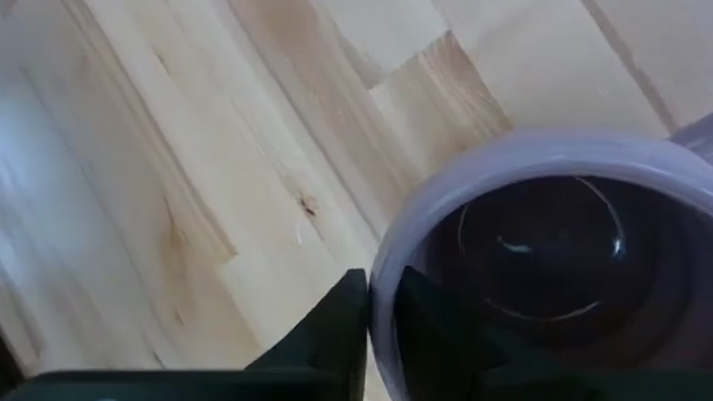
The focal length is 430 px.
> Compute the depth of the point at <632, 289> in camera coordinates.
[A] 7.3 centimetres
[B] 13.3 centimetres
B
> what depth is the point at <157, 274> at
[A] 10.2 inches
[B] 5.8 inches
A
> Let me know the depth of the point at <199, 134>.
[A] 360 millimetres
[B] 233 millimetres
B
